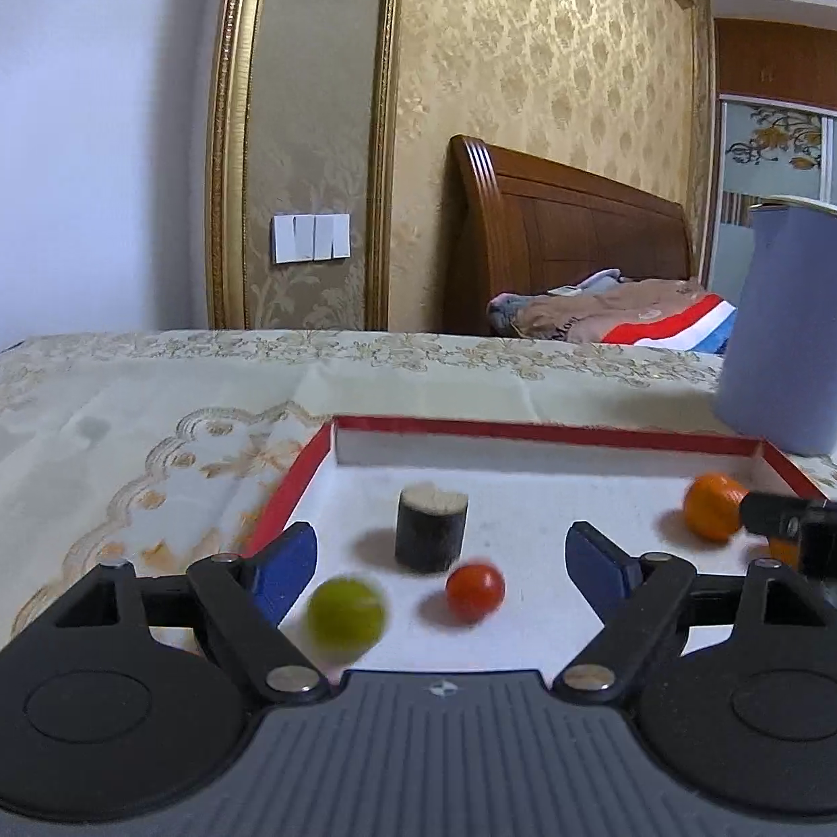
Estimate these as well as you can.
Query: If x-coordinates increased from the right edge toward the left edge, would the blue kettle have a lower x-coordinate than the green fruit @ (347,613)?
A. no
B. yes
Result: B.
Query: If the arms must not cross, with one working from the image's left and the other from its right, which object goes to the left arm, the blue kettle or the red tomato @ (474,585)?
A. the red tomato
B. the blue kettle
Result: A.
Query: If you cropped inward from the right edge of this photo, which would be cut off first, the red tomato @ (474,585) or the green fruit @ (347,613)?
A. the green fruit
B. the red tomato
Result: B.
